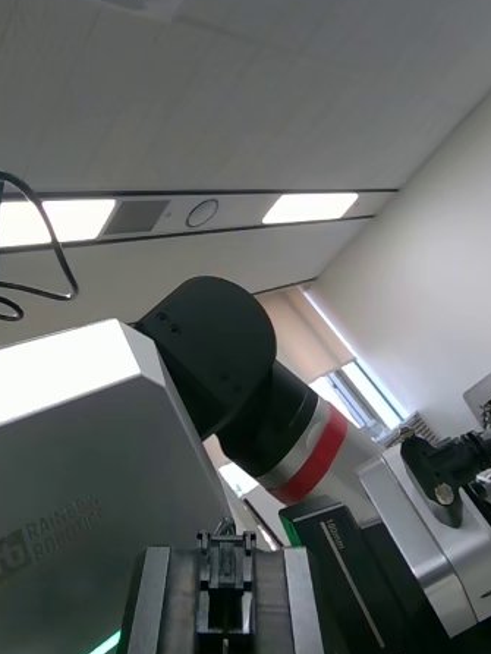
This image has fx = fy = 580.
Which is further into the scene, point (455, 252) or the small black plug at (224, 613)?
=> point (455, 252)
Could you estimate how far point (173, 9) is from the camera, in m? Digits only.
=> 1.93
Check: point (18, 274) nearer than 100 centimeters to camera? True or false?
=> False
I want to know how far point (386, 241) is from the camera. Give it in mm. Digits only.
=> 5188
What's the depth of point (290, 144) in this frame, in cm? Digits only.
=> 333
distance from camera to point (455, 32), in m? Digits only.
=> 3.41
